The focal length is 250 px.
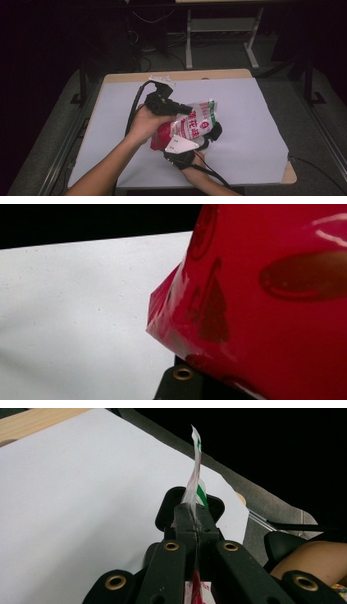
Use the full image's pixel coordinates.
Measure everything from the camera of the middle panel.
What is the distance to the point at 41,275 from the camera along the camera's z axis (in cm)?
31.3

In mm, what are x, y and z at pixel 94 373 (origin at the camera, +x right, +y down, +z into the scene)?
(-65, 60, 209)

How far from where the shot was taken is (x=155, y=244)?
41.0 centimetres

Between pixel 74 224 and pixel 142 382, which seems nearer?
pixel 142 382

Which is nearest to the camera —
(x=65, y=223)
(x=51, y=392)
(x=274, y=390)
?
(x=274, y=390)

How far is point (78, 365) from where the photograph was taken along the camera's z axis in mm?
214

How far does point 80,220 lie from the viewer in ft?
1.674

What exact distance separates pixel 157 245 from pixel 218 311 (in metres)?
0.359

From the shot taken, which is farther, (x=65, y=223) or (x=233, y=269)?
(x=65, y=223)

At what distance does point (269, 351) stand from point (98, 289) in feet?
0.892

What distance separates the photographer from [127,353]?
228 mm

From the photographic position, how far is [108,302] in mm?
284

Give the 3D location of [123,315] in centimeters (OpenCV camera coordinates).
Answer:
(-5.2, 1.5, 26.8)

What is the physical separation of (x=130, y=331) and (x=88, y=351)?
4.3cm

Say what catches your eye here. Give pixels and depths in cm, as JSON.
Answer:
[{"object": "white sheet", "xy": [73, 336], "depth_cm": 23.9}, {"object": "red bag", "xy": [323, 314], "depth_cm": 4.4}]

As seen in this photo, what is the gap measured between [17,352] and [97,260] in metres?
0.168

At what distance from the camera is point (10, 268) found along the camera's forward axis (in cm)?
32.1

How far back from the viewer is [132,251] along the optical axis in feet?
1.259
